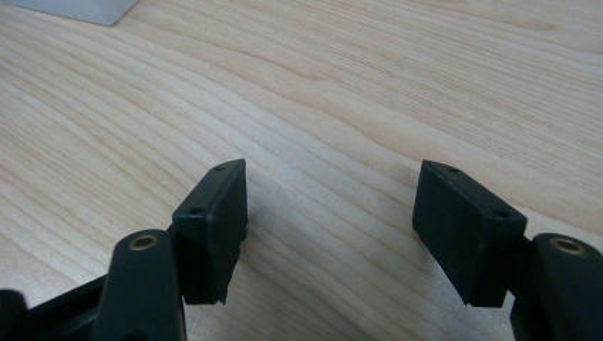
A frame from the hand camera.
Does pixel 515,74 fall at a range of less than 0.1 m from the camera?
No.
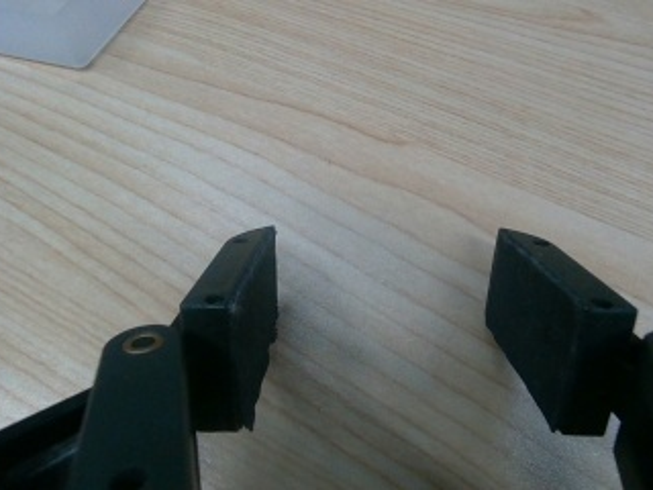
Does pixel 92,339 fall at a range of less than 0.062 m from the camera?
No.
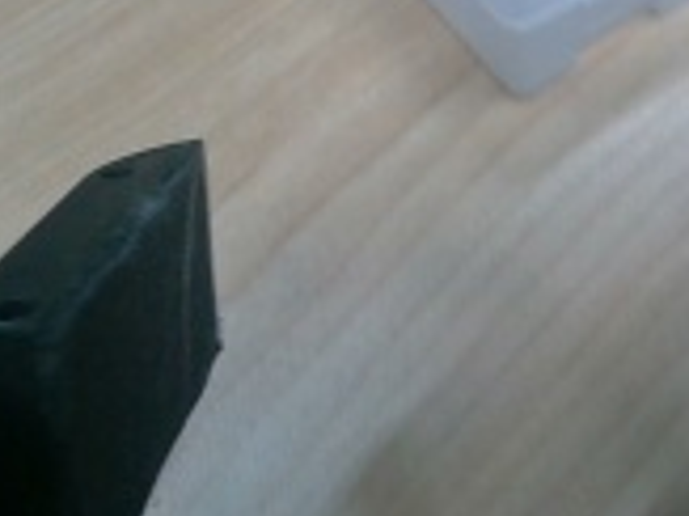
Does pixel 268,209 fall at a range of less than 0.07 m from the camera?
No.
